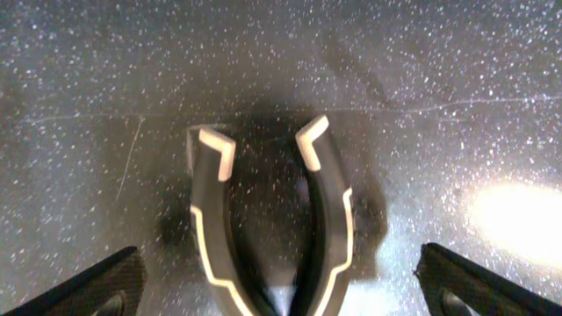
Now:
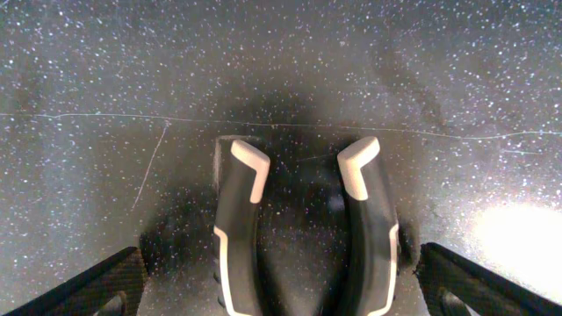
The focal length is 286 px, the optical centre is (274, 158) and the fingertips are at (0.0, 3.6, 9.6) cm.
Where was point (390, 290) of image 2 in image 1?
[349, 246]
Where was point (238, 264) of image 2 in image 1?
[213, 236]
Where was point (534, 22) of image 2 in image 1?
[455, 5]
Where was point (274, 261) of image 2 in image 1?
[249, 234]
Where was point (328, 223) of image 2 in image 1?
[294, 196]
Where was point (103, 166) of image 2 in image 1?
[86, 162]
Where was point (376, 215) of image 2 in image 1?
[330, 182]
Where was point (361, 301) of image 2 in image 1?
[325, 259]
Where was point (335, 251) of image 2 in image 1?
[302, 221]
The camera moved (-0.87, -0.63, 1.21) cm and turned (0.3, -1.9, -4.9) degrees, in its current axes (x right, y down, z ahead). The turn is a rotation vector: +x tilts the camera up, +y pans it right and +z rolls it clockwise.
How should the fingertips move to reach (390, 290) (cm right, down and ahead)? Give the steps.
In image 1: (349, 246)
Lens distortion: small
Without the rotation = (349, 246) rotated by (-0.3, 1.9, 4.9) degrees = (351, 255)
Shift in x = 351 − 390 = -39 px
Pixels from centre = 351 − 274 = 77 px
Depth = (focal length × move right − pixels from centre × move ahead) ÷ shift = (286 × (-0.87) − 77 × 1.21) ÷ (-39) = (-248.82 − 93.17) ÷ (-39) = -341.99 ÷ (-39) = 8.8 cm
Right of the camera = (x − centre x) × depth ÷ focal length = (390 − 274) × 8.8 ÷ 286 = 3.6 cm
Down from the camera = (y − centre y) × depth ÷ focal length = (290 − 158) × 8.8 ÷ 286 = 4.1 cm
From the fingertips = (right, down, depth) − fingertips = (3.6, 4.1, 8.8) − (0.0, 3.6, 9.6) = (3.6, 0.5, -0.8) cm
Between the fingers? maybe
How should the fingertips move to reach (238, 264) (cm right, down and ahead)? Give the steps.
In image 1: (213, 236)
Lens distortion: small
Without the rotation = (213, 236) rotated by (-0.3, 1.9, 4.9) degrees = (216, 232)
Shift in y = 232 − 264 = -32 px
Pixels from centre = 232 − 158 = 74 px
Depth = (focal length × move down − pixels from centre × move ahead) ÷ shift = (286 × (-0.63) − 74 × 1.21) ÷ (-32) = (-180.18 − 89.54) ÷ (-32) = -269.72 ÷ (-32) = 8.4 cm
Right of the camera = (x − centre x) × depth ÷ focal length = (238 − 274) × 8.4 ÷ 286 = -1.1 cm
Down from the camera = (y − centre y) × depth ÷ focal length = (264 − 158) × 8.4 ÷ 286 = 3.1 cm
From the fingertips = (right, down, depth) − fingertips = (-1.1, 3.1, 8.4) − (0.0, 3.6, 9.6) = (-1.1, -0.5, -1.2) cm
Between the fingers? yes
